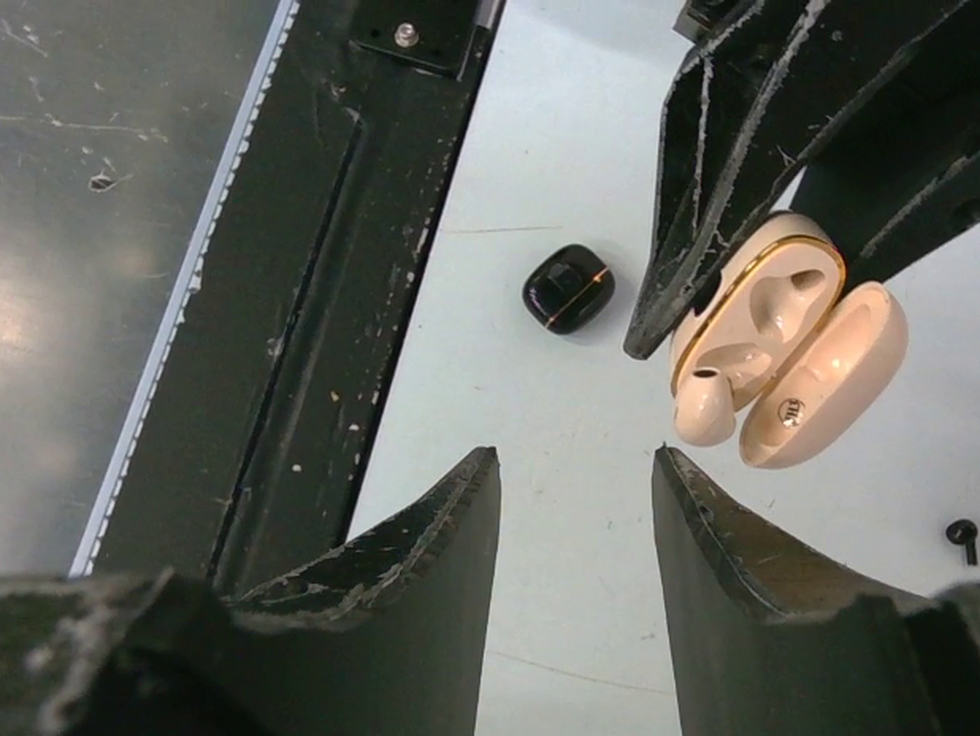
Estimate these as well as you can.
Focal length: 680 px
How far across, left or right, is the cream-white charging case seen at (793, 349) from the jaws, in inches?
right: 2.0 in
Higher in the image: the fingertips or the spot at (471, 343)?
the spot at (471, 343)
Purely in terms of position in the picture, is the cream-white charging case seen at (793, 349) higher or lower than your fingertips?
higher
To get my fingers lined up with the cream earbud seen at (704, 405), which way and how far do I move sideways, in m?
right: 0.029 m
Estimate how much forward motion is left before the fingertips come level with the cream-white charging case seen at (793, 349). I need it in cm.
2.8 cm
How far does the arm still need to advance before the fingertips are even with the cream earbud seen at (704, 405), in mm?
14 mm
